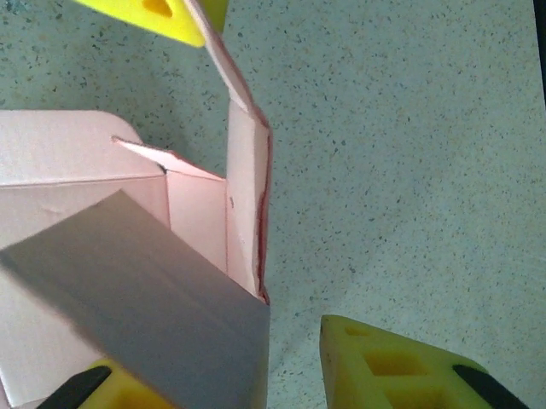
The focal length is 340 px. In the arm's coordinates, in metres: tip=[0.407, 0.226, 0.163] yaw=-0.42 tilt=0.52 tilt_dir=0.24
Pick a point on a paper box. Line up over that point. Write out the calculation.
Paper box: pixel (182, 202)
Spot straight below the gripper: (187, 230)
Gap right in the picture: about -0.006 m
Gap up in the picture: about 0.024 m
Picture right, in the arm's axes = (cos(yaw), sin(yaw)) = (cos(-0.42), sin(-0.42)) = (0.913, -0.408)
Picture up, in the arm's axes = (-sin(yaw), cos(yaw)) = (0.408, 0.913)
Move = gap right * picture right + gap up * picture up = -0.006 * (0.913, -0.408) + 0.024 * (0.408, 0.913) = (0.004, 0.024) m
Target = tip + move = (0.407, 0.226) + (0.004, 0.024) = (0.411, 0.250) m
Distance to move = sqrt(0.004^2 + 0.024^2) = 0.024 m
Lined up before moving (within 0.02 m)? 0.024 >= 0.02, so no
